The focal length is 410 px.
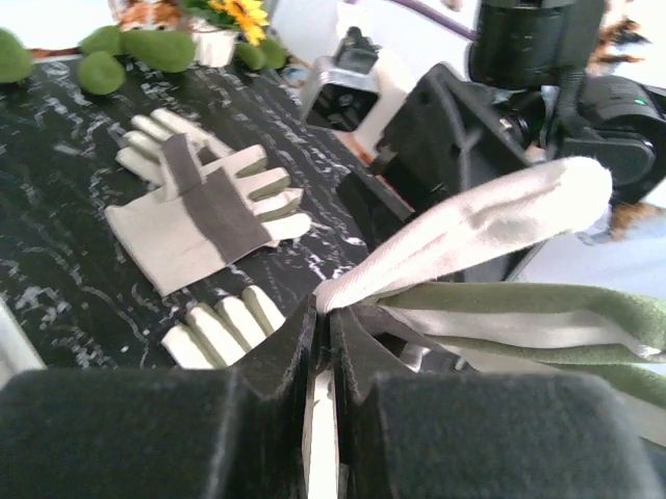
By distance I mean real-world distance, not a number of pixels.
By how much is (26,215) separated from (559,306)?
1.654 feet

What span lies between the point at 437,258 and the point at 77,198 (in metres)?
0.481

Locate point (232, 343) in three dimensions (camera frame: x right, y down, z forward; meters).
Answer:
(-0.101, 0.099, 0.446)

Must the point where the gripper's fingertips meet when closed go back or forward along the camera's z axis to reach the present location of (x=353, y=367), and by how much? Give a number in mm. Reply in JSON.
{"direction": "back", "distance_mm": 68}

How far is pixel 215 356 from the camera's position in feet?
1.419

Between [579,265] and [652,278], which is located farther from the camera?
[579,265]

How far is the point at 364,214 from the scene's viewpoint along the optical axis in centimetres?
26.7

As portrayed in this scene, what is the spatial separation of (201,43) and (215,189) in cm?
32.3

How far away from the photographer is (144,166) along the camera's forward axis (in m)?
0.531

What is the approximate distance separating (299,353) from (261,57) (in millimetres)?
812

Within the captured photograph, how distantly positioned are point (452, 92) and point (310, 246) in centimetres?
41.6

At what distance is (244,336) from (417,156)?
0.309 metres

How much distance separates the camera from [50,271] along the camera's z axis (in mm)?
413

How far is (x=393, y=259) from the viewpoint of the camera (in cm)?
12.3

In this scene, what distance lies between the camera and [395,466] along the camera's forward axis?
30mm

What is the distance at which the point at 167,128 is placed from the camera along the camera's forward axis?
58.6cm

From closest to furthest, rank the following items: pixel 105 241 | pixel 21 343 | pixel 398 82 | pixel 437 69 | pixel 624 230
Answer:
pixel 437 69 → pixel 398 82 → pixel 21 343 → pixel 105 241 → pixel 624 230

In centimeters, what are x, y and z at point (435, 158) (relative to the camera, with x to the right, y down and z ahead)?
(5.7, -4.9, 21.1)

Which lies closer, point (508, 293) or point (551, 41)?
point (508, 293)

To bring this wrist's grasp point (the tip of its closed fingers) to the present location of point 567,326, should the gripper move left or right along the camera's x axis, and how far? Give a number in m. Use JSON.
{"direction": "right", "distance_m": 0.071}

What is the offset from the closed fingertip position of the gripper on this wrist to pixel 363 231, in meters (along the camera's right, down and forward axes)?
(0.026, -0.033, 0.123)

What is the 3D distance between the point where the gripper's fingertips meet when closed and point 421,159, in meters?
0.115

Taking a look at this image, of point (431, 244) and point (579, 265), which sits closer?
point (431, 244)

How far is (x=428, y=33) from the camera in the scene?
68.7 cm

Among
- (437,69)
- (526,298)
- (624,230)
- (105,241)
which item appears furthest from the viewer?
(624,230)

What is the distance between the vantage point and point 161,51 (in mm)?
648

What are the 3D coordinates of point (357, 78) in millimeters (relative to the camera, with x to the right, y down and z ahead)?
(19, -102, 238)
